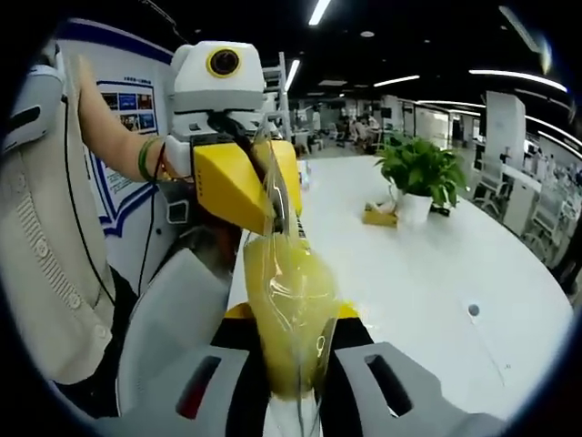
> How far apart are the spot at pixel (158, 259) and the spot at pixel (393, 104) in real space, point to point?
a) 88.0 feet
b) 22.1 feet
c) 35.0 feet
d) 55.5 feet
b) 22.1 feet
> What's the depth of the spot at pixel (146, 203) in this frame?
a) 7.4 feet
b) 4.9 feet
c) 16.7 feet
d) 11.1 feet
b) 4.9 feet
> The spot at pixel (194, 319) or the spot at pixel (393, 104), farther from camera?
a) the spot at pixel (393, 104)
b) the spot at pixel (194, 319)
a) the spot at pixel (393, 104)
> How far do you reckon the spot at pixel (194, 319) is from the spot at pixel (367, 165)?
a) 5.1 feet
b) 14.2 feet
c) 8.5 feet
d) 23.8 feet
a) 5.1 feet
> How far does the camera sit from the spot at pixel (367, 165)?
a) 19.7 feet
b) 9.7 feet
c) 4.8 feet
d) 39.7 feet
c) 4.8 feet
